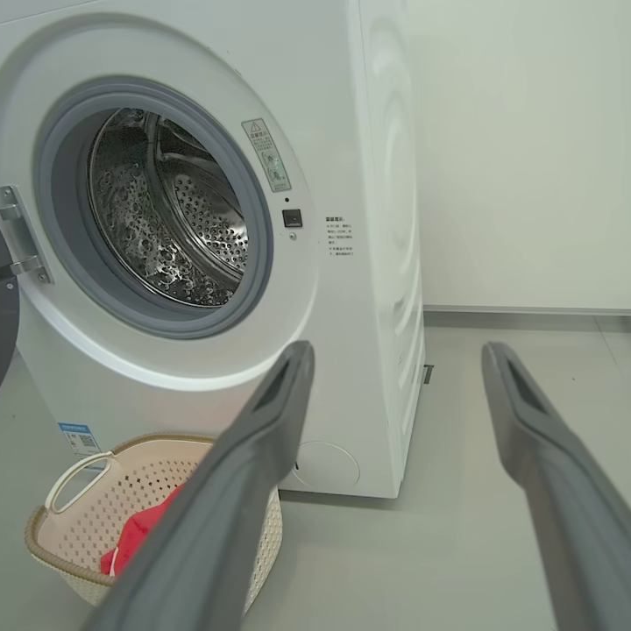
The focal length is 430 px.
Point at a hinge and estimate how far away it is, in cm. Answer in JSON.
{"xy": [9, 216], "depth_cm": 56.2}
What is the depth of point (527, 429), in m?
0.088
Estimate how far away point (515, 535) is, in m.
0.632
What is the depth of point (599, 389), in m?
0.933
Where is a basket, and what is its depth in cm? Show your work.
Pixel: (71, 535)
Edge pixels: (57, 571), (154, 435)
Size in the image = √((154 - 57)² + (571 - 435)²) = 167 px
True size ≈ 22.9 cm
Distance from the camera = focal length × true size / size in the image = 430 × 22.9 / 167 = 59.0 cm
